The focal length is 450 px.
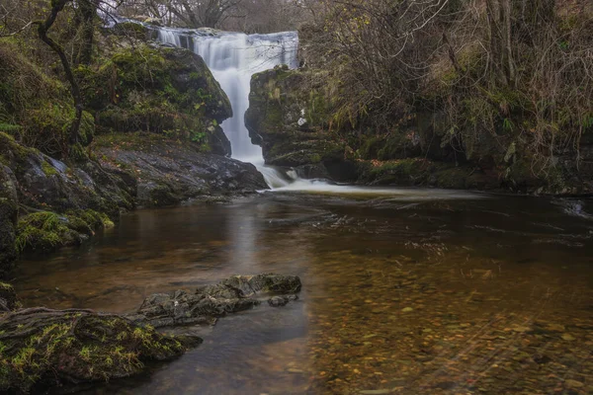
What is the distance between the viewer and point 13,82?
9258 mm

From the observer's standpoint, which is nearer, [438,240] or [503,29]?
[438,240]

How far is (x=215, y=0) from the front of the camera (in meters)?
30.5

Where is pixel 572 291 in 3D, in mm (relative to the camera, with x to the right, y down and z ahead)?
(2475, 846, 4043)

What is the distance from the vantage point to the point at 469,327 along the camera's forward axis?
10.9ft

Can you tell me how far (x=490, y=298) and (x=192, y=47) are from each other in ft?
70.9

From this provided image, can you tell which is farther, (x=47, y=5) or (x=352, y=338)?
(x=47, y=5)

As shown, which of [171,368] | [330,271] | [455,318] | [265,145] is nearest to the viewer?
[171,368]

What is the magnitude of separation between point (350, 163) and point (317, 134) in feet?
6.44

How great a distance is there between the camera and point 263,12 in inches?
1320

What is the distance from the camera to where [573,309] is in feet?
11.8

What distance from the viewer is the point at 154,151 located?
13.8 m

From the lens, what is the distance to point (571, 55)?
8.33m

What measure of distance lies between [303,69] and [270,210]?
398 inches

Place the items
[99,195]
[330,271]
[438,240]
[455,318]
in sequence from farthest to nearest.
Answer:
[99,195]
[438,240]
[330,271]
[455,318]

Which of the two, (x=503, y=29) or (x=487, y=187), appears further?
(x=487, y=187)

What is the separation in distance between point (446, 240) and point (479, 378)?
402 centimetres

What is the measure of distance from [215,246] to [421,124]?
9.04 metres

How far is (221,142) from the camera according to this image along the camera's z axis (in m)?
18.0

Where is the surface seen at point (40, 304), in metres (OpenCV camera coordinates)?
(-2.27, 0.95, 3.99)

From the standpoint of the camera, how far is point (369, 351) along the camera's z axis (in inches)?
117

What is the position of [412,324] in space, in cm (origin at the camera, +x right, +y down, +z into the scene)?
(88, 96, 341)

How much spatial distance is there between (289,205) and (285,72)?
9575 mm
